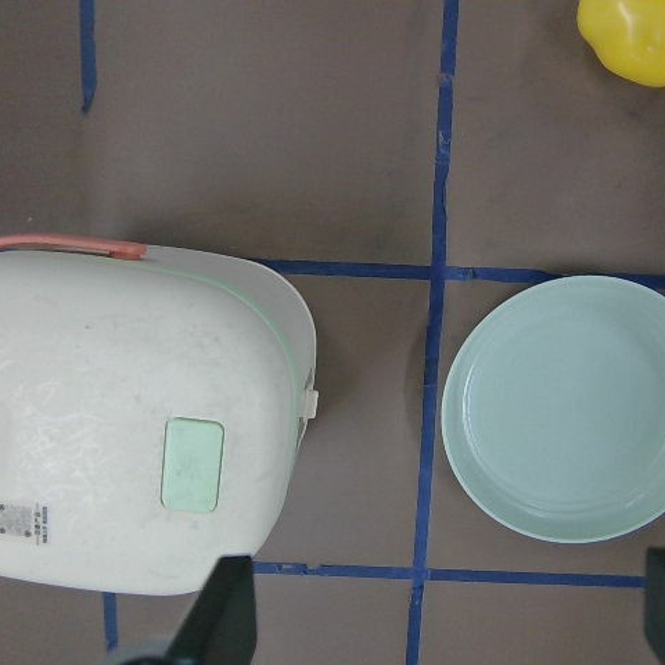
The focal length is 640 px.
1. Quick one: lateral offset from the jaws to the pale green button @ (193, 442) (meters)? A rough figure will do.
0.11 m to the left to line up with the pale green button @ (193, 442).
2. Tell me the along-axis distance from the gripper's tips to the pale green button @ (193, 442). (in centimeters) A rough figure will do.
14 cm in the pointing direction.
